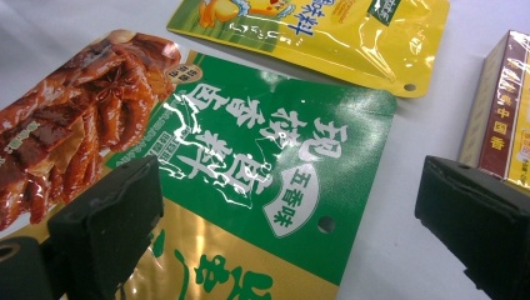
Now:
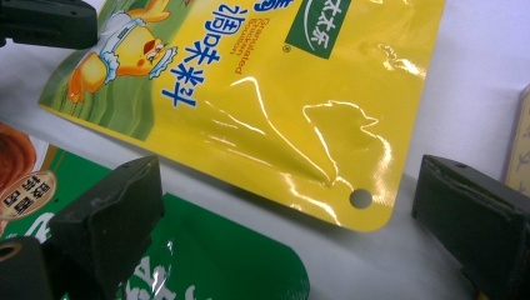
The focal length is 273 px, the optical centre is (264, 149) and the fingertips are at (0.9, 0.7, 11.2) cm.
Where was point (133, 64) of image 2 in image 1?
[263, 8]
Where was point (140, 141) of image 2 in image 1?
[267, 52]
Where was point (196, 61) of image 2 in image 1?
[310, 14]
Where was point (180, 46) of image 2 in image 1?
[297, 5]
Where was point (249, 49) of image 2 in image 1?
[345, 12]
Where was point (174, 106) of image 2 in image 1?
[296, 35]
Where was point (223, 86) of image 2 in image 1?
[331, 28]
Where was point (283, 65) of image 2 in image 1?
[366, 23]
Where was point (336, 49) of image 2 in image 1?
[392, 22]
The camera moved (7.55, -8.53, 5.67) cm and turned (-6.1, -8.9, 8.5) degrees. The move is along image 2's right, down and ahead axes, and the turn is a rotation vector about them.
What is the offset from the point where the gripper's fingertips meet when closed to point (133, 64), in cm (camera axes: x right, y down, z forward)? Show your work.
Match in image 1: (263, 8)
Lens distortion: small
With the camera's turn undone = (263, 8) rotated by (6.1, 8.9, -8.5) degrees = (282, -33)
Disparity in x = 282 - 133 = 149 px
Pixels from centre = 282 - 264 = 18 px
Depth = (focal length × move right - pixels from centre × move ahead) / disparity = (273 × 7.55 - 18 × 5.67) / 149 = (2061.15 - 102.06) / 149 = 1959.09 / 149 = 13.1 cm
Right of the camera = (x - centre x) × depth / focal length = (133 - 264) × 13.1 / 273 = -6.3 cm
Down from the camera = (y - centre y) × depth / focal length = (64 - 149) × 13.1 / 273 = -4.1 cm
From the fingertips = (right, down, depth) - fingertips = (-6.3, -4.1, 13.1) - (0.9, 0.7, 11.2) = (-7.2, -4.8, 1.9) cm
Between the fingers? no
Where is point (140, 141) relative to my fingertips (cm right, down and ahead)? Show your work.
Match in image 1: (267, 52)
Lens distortion: small
With the camera's turn undone = (267, 52) rotated by (6.1, 8.9, -8.5) degrees = (293, 14)
Disparity in x = 293 - 140 = 153 px
Pixels from centre = 293 - 264 = 29 px
Depth = (focal length × move right - pixels from centre × move ahead) / disparity = (273 × 7.55 - 29 × 5.67) / 153 = (2061.15 - 164.43) / 153 = 1896.72 / 153 = 12.4 cm
Right of the camera = (x - centre x) × depth / focal length = (140 - 264) × 12.4 / 273 = -5.6 cm
Down from the camera = (y - centre y) × depth / focal length = (141 - 149) × 12.4 / 273 = -0.4 cm
From the fingertips = (right, down, depth) - fingertips = (-5.6, -0.4, 12.4) - (0.9, 0.7, 11.2) = (-6.5, -1.1, 1.2) cm
Between the fingers? no
